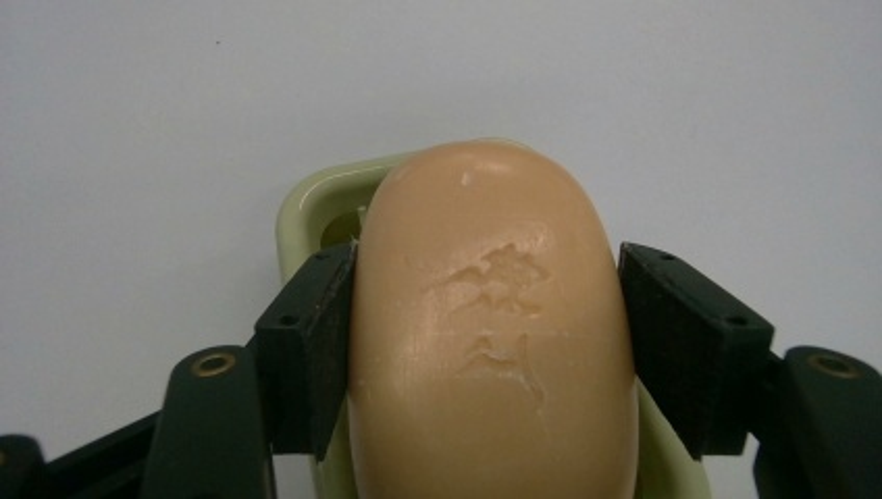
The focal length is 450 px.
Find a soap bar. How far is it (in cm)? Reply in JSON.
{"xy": [494, 381], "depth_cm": 7.4}
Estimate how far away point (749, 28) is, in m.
0.226
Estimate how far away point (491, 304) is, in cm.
7.9
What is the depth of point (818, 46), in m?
0.223
